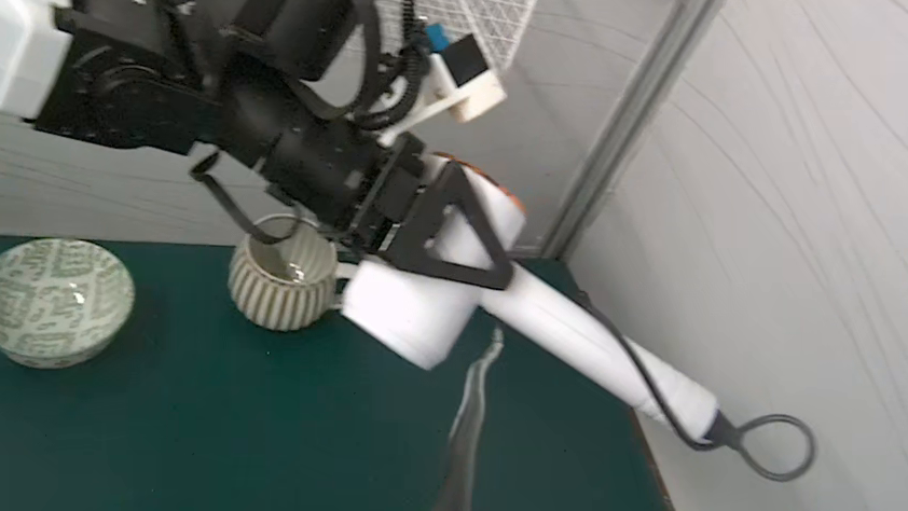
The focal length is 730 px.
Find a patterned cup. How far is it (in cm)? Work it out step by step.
Location: (285, 277)
Edge pixels: (242, 241), (326, 310)
Span in pixels = sqrt((326 - 242)^2 + (310 - 241)^2) = 109 px
Physical span ≈ 10.5 cm
Distance = focal length * physical span / span in pixels = 730 * 10.5 / 109 = 70.3 cm
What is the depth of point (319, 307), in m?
0.73
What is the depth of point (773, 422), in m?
0.66
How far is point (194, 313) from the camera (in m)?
0.73
